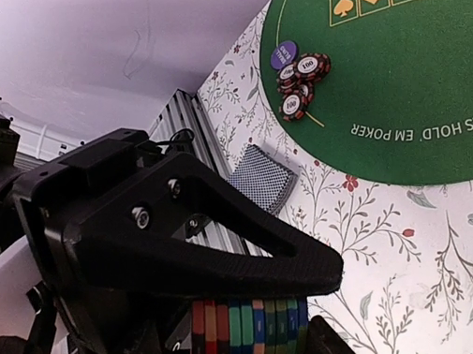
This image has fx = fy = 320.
### Which of the gripper's sides, right or left, faces the purple button at x=285, y=53 from the wrist camera's view?
right

### A puck slides from the floral cloth at x=426, y=306 horizontally toward the left border of the image. Will it go over the image's central vertical line?
yes

